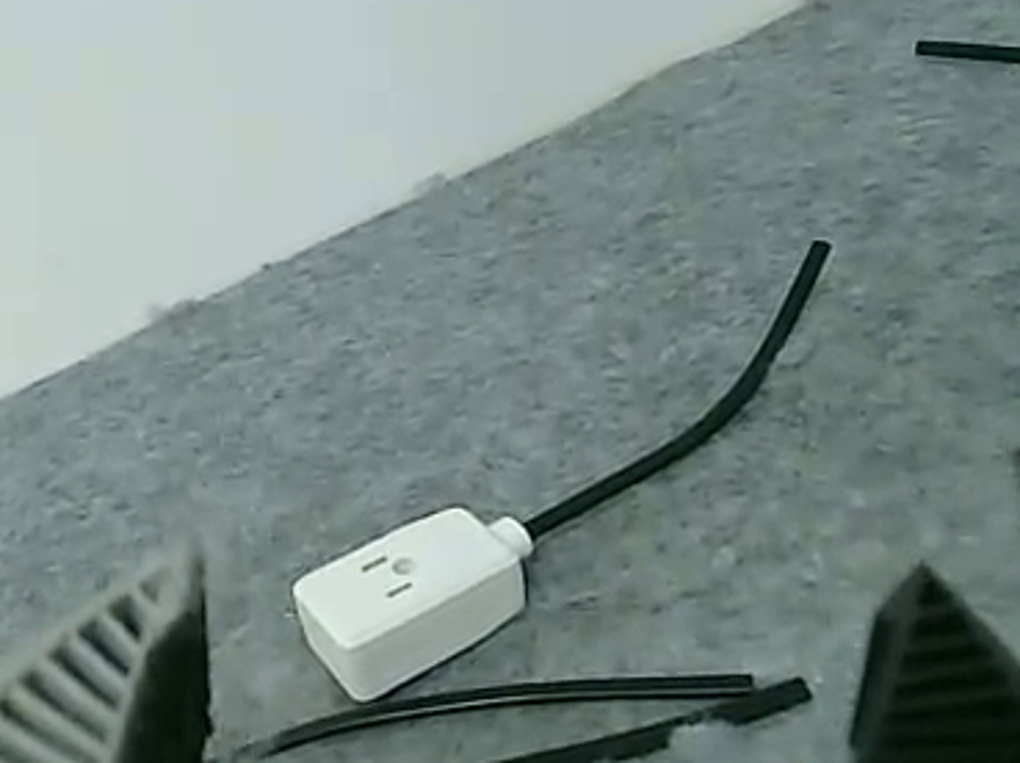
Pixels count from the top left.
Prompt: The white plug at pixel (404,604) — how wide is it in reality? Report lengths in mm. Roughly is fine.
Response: around 33 mm

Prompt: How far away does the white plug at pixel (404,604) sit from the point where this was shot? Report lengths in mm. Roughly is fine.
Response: around 291 mm

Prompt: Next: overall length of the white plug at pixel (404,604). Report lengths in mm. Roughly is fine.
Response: around 59 mm

